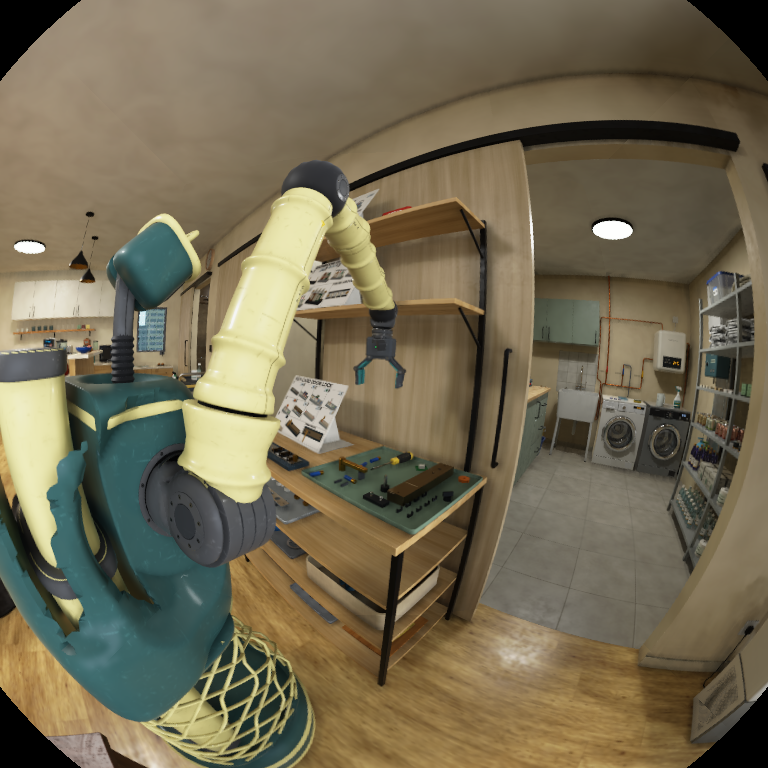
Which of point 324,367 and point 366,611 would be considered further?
point 324,367

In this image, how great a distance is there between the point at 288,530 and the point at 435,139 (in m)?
1.84

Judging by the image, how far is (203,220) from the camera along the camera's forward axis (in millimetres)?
2370

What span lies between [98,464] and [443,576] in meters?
1.24

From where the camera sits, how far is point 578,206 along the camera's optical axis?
1726mm

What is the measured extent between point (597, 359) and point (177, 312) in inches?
280.51

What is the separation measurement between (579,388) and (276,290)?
4.32 metres

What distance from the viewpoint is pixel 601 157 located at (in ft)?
2.25

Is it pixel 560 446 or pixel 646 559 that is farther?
pixel 560 446

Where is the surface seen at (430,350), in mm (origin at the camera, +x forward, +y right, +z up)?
(1133, 181, 130)

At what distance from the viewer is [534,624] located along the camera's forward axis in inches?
37.65

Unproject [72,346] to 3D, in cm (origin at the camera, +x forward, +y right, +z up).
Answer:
(290.1, -519.2, 62.5)

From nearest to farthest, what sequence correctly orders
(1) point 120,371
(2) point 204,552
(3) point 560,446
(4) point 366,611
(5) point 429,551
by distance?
1. (2) point 204,552
2. (1) point 120,371
3. (4) point 366,611
4. (5) point 429,551
5. (3) point 560,446

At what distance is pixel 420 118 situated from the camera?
43.48 inches

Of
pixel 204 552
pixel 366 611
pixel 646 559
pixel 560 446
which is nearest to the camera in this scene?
pixel 204 552

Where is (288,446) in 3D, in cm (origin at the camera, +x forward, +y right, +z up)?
(118.0, -40.3, -26.4)

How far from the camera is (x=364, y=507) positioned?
72.8 cm

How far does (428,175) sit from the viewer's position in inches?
41.80

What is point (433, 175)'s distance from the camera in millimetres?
1046

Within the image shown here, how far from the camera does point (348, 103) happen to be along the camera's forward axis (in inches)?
40.70

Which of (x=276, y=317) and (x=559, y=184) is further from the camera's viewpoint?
(x=559, y=184)

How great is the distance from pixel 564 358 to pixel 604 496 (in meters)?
2.19

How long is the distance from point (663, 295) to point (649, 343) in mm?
731
